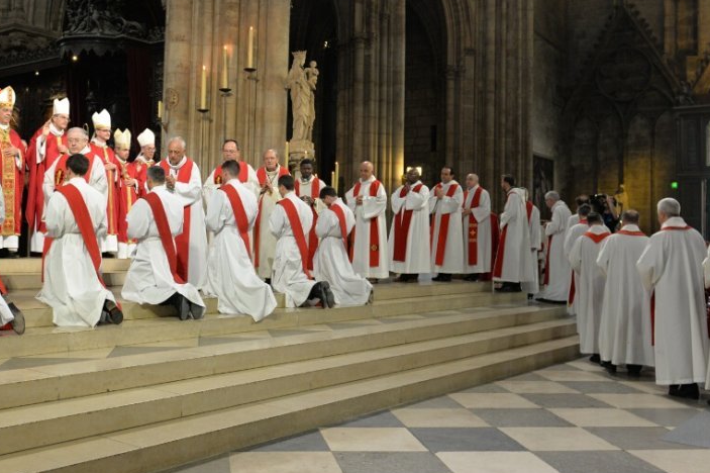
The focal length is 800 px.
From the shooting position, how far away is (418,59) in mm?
23271

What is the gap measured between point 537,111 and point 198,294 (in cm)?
1907

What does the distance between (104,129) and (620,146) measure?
18935mm

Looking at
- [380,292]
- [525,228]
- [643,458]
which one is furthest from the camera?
[525,228]

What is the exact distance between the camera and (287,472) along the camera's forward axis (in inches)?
192

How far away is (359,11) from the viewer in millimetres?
17027

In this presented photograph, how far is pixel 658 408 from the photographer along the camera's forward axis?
7.35m

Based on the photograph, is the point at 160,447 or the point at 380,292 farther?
the point at 380,292

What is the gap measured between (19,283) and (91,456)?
3944mm

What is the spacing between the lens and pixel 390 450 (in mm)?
5484

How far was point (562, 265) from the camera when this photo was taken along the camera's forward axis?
43.5 feet

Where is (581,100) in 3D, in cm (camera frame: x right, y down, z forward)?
(704, -427, 2545)

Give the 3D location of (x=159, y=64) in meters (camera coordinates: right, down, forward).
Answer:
(-3.46, -3.04, 13.76)

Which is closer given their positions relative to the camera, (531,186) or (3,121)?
(3,121)

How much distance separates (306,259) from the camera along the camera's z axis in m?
8.99

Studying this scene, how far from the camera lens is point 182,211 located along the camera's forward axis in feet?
25.7

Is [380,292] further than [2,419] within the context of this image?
Yes

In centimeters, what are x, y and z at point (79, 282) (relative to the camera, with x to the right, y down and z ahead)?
(-227, 38, 647)

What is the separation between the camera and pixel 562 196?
2556 centimetres

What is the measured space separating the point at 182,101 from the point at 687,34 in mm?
17231

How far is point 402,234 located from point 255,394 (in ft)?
24.4

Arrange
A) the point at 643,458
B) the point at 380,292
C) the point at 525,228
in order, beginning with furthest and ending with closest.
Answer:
the point at 525,228 > the point at 380,292 > the point at 643,458

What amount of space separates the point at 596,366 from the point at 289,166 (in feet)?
22.0
